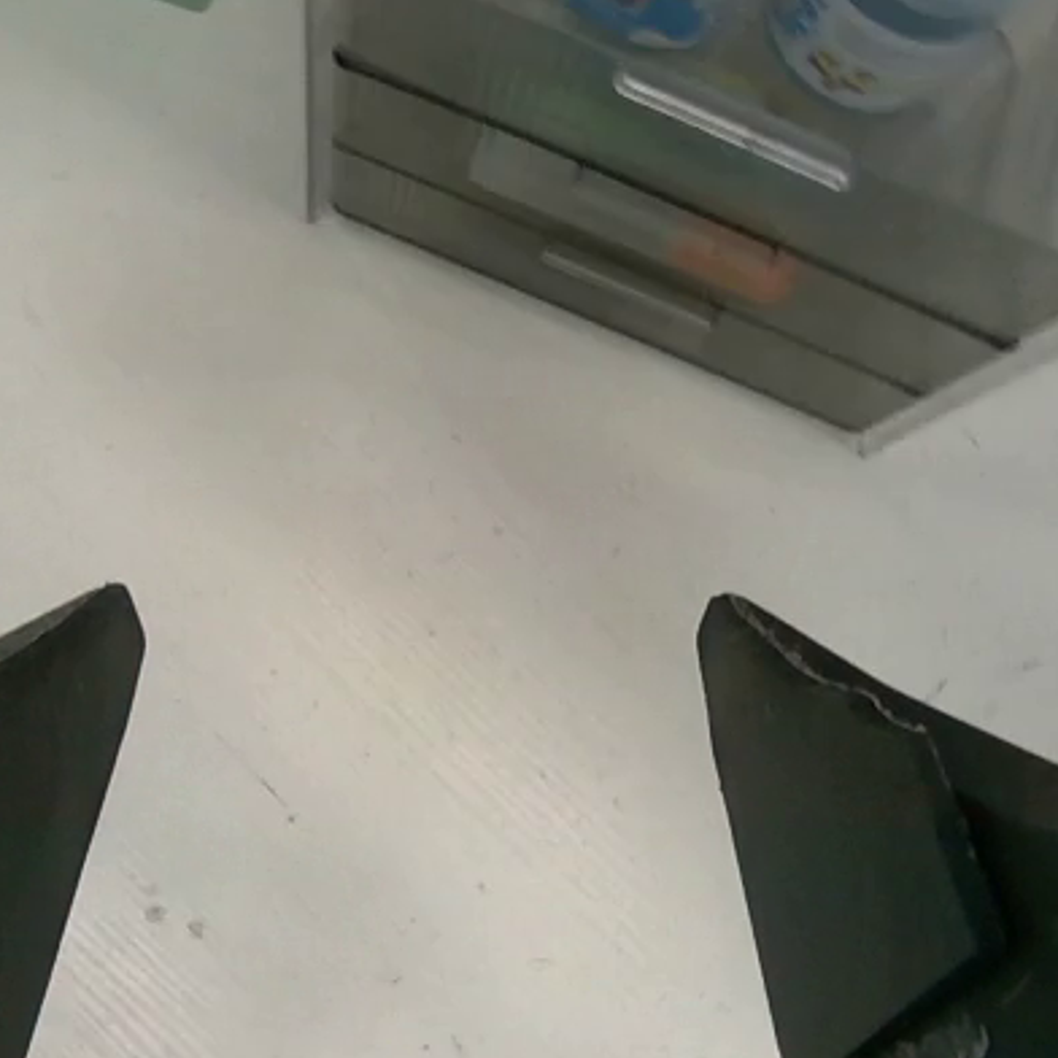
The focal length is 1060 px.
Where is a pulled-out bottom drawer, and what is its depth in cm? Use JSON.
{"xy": [489, 241], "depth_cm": 39.7}
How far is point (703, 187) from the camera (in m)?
0.324
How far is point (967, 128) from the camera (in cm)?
29.9
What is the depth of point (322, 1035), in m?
0.351
